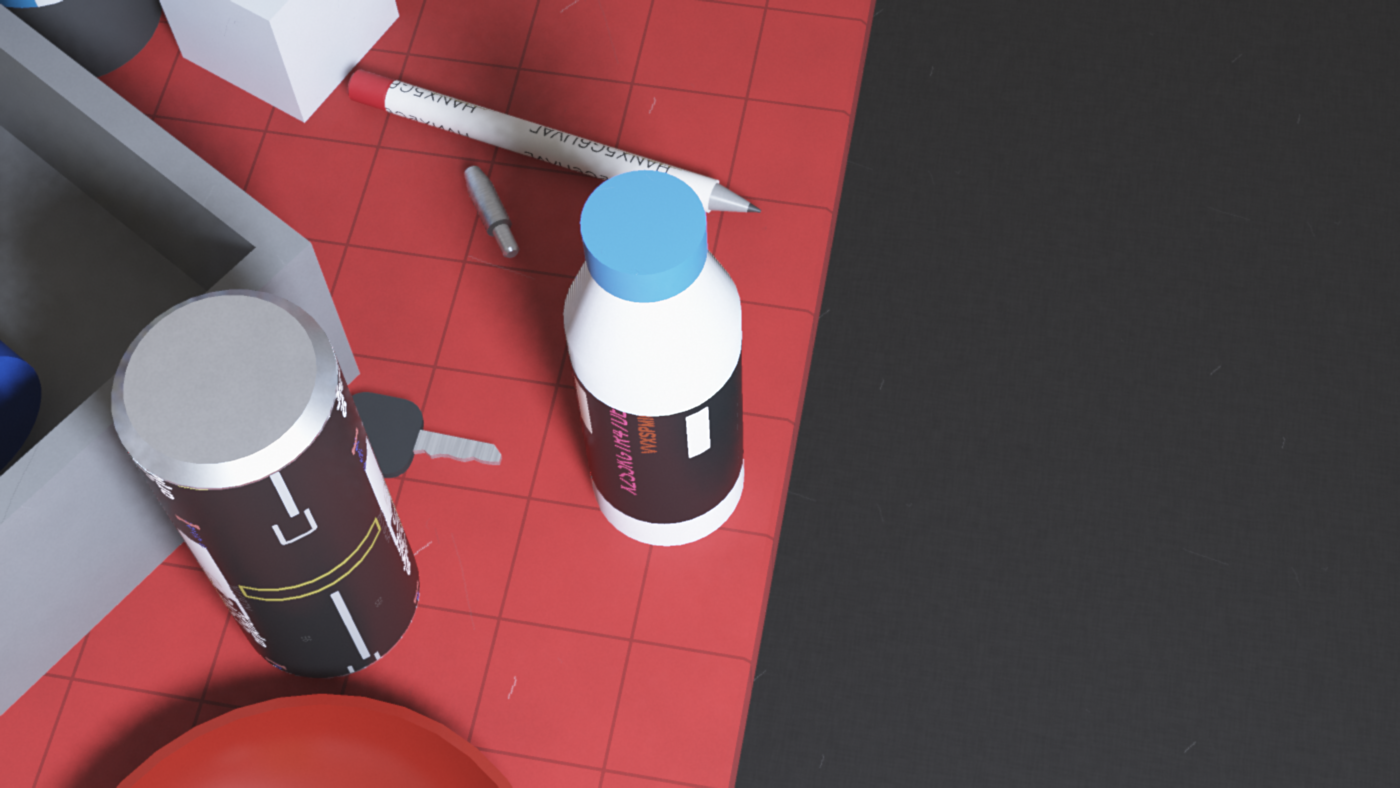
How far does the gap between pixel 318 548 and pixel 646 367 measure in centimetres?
9.3

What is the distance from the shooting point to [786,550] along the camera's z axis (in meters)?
1.291

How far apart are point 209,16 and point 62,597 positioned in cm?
19.9

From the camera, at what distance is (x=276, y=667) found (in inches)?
21.88

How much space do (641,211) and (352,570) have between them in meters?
0.125

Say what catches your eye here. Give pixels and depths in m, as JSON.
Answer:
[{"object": "key", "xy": [408, 437], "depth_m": 0.590}, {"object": "bottle", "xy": [656, 361], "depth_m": 0.484}]

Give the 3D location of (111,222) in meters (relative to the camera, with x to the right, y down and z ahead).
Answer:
(-0.191, -0.056, 0.631)

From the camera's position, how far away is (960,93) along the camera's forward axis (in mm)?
1465

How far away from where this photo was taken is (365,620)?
20.92 inches

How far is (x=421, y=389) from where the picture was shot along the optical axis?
0.602 metres

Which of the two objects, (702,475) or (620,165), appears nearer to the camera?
(702,475)

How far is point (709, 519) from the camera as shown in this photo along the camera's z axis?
0.568m

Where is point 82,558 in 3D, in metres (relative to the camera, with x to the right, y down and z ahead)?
(-0.172, 0.046, 0.541)

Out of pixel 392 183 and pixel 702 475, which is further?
pixel 392 183

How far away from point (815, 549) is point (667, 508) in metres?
0.747

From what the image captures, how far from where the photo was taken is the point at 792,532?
51.07 inches

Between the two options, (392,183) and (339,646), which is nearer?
(339,646)

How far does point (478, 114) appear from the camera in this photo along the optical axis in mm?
638
